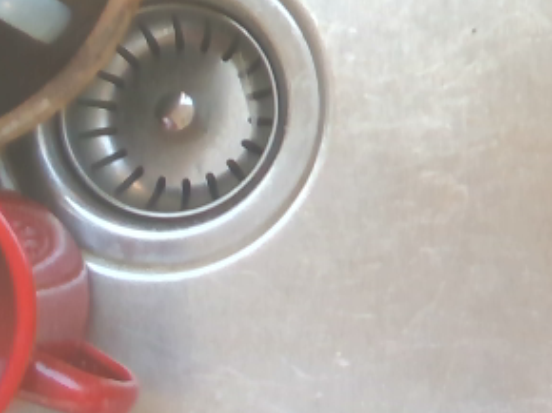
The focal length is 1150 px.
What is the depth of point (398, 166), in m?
0.42
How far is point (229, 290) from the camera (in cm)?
41.2
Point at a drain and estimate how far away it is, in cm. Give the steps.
Location: (174, 128)
Endpoints: (115, 205), (247, 33)
Size in the image = sqrt((247 - 115)^2 + (205 - 33)^2) = 217 px
Physical size ≈ 7.8 cm
Depth = focal length * physical size / size in the image = 1150 * 7.8 / 217 = 41.3 cm
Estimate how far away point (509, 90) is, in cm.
41.8
